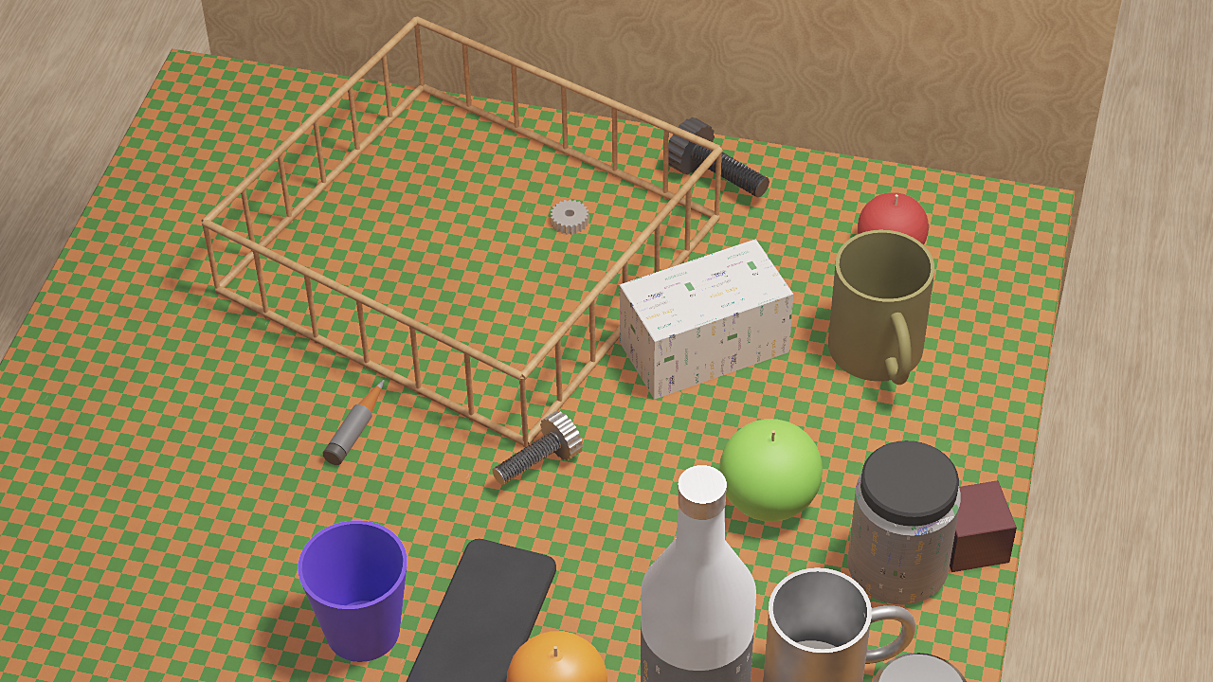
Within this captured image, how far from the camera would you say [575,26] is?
217.2cm

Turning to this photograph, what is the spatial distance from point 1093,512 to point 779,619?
1254 millimetres

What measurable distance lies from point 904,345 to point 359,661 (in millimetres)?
487

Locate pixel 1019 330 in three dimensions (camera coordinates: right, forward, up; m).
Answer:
(0.343, 1.934, 0.009)

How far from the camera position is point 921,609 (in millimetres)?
1749

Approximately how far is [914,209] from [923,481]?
343mm

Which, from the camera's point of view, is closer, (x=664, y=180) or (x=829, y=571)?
(x=829, y=571)

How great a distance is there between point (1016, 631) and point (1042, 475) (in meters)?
0.239

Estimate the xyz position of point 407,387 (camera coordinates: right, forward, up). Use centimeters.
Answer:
(-16.1, 189.4, -3.8)

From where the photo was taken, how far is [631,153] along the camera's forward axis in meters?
2.077

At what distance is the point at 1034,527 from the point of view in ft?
9.299

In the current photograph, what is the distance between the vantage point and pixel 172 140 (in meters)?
2.094

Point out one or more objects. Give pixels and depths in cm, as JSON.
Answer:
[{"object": "jar", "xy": [904, 522], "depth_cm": 167.4}, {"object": "bottle", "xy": [697, 594], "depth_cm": 149.5}]

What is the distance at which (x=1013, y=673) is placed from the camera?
269.6 cm

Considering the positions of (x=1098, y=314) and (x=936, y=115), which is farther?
(x=1098, y=314)

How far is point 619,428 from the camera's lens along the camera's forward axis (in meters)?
1.868

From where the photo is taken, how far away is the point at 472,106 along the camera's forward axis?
6.919ft

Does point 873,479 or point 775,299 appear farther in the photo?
point 775,299
